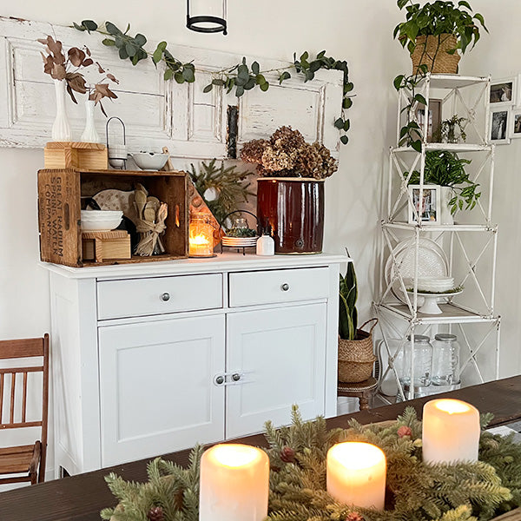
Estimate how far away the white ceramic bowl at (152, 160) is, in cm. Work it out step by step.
Edge pixels: (130, 155), (169, 157)
Physical size ≈ 15.2 cm
Apparent size = √((169 − 130)² + (157 − 155)²) = 39 px
Focal length ≈ 600 px
Depth = focal length × physical size / apparent size = 600 × 15.2 / 39 = 233.8 cm
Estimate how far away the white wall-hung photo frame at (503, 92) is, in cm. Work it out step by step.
Edge pixels: (489, 91), (520, 91)
Physical size ≈ 16.3 cm
Apparent size = 520 − 489 = 31 px
Depth = focal length × physical size / apparent size = 600 × 16.3 / 31 = 315.5 cm
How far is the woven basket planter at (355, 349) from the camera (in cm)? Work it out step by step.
Edge pixels: (365, 322), (363, 382)
Physical size ≈ 28.9 cm
Apparent size = √((365 − 363)² + (382 − 322)²) = 60 px
Depth = focal length × physical size / apparent size = 600 × 28.9 / 60 = 289.0 cm
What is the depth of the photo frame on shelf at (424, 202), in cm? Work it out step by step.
Edge pixels: (424, 185), (424, 223)
Physical size ≈ 18.9 cm
Apparent size = 223 − 185 = 38 px
Depth = focal length × physical size / apparent size = 600 × 18.9 / 38 = 298.4 cm
